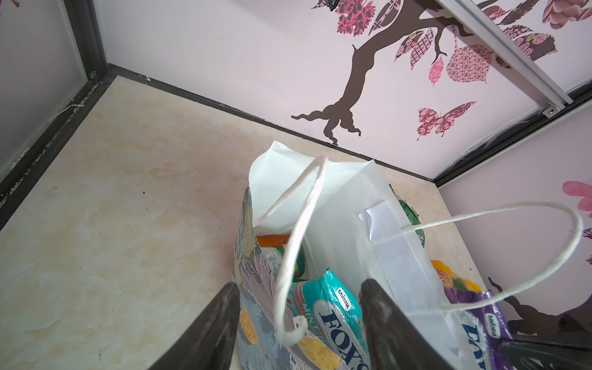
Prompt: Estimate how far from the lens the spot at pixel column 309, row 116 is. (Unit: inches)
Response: ~24.8 in.

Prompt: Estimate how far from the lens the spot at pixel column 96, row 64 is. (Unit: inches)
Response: ~17.3 in.

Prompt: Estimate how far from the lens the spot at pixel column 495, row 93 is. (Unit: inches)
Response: ~24.8 in.

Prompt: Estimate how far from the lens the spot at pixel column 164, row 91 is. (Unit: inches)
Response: ~19.0 in.

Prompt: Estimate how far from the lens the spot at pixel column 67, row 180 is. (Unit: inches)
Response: ~12.4 in.

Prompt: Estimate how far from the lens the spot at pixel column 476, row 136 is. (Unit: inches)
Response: ~30.2 in.

